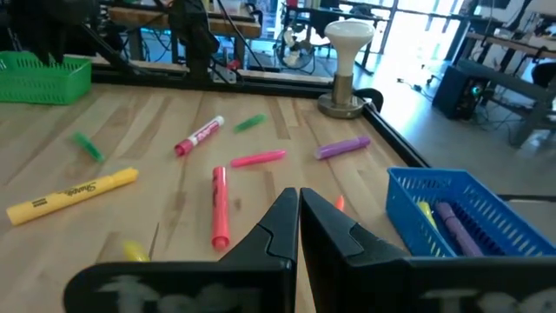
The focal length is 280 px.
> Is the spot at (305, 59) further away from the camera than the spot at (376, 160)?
yes
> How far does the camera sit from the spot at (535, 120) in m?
2.50 m
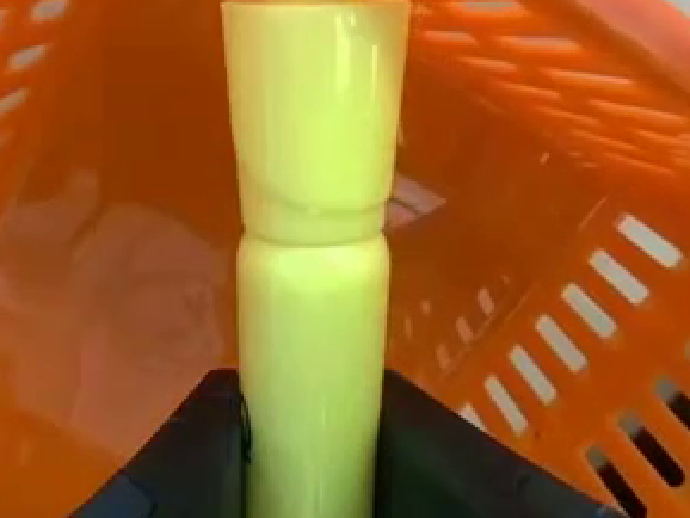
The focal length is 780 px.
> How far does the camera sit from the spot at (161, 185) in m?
0.13 m
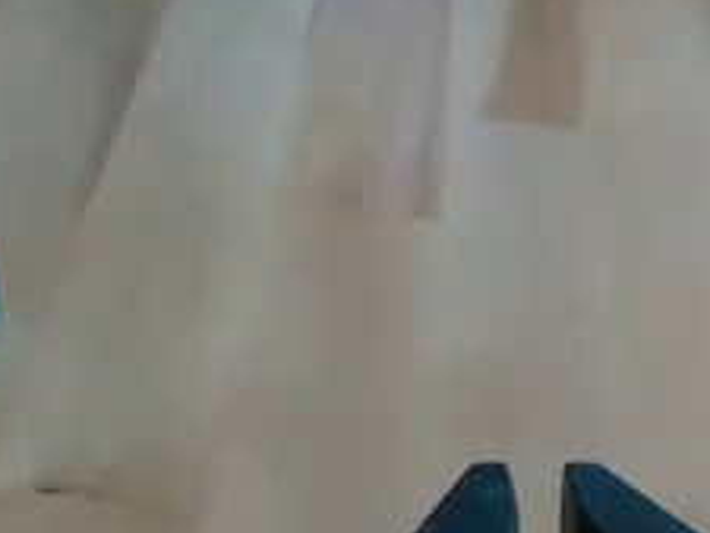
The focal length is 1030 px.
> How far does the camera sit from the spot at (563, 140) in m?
0.30 m
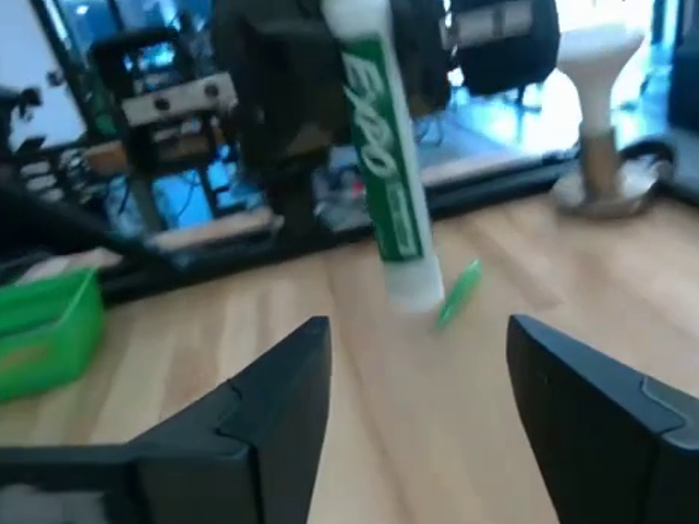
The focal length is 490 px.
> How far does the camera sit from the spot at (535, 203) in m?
0.53 m
